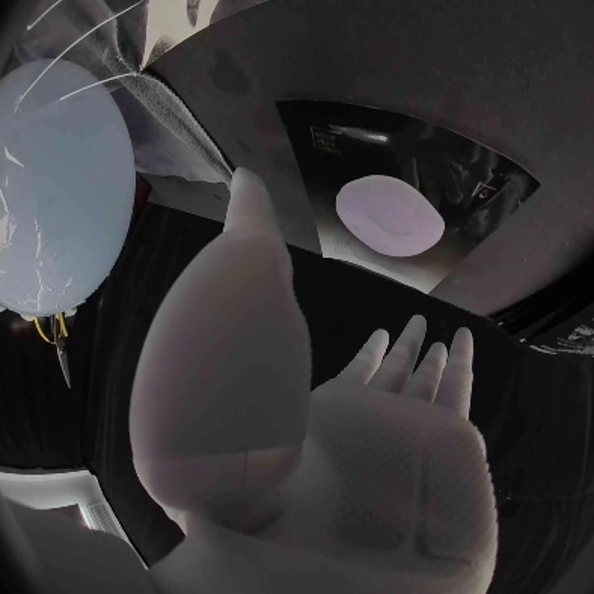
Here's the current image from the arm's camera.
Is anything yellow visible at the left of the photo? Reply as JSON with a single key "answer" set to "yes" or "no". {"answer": "yes"}
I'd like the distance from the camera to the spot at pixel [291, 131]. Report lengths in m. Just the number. 0.110
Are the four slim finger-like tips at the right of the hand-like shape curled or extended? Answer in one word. Extended
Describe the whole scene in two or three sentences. A greyish, hand-like shape with finger-like tips reaches up from the bottom of a wide-angle view with odd, muted colours. Beyond it, a pale pinkish oval object rests on a glossy dark panel. At the left is a large pale blue rounded object with a small yellow and pointed item just below it.
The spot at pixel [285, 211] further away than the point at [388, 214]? Yes
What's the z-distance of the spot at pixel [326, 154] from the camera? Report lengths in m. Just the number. 0.115
